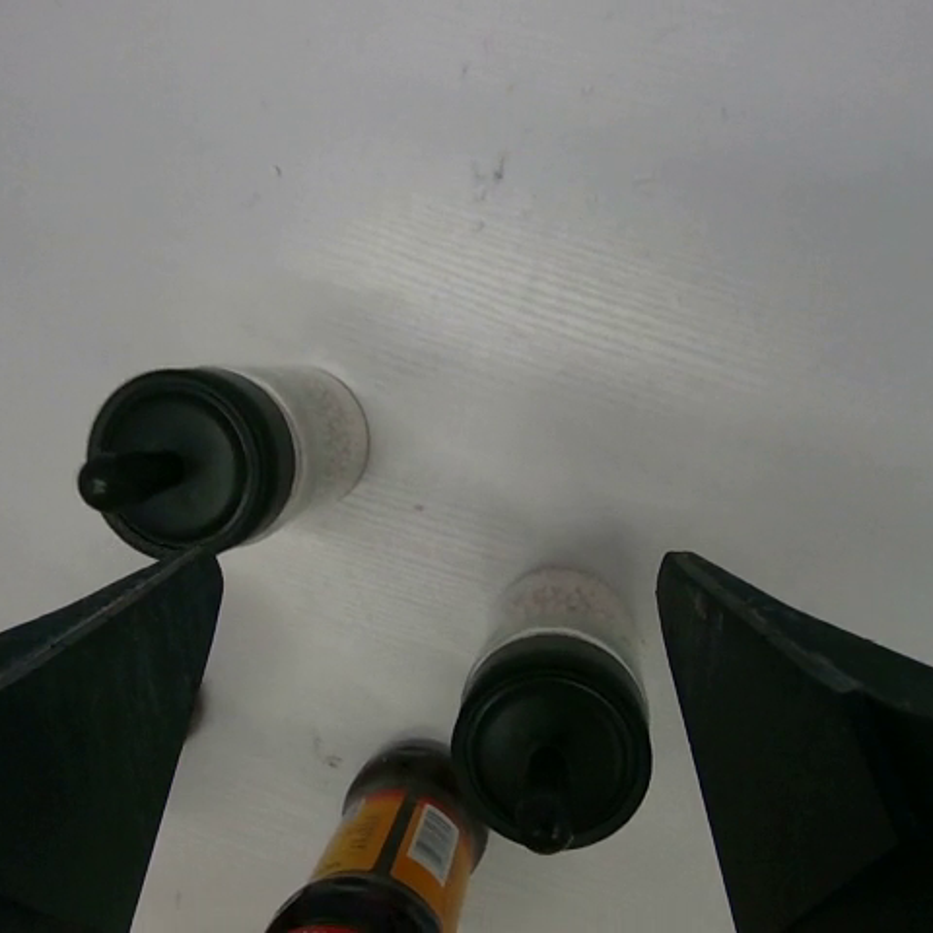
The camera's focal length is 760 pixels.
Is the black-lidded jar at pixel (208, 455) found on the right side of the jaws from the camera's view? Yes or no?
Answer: no
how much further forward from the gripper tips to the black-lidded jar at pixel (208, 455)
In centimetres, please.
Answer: Something like 6.9 cm.
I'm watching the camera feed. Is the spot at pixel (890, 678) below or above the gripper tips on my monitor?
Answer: The spot at pixel (890, 678) appears below the gripper tips in the camera image.
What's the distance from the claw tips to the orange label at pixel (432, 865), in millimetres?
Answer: My estimate: 176 mm.
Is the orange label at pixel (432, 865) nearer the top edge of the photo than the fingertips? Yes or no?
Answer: No.
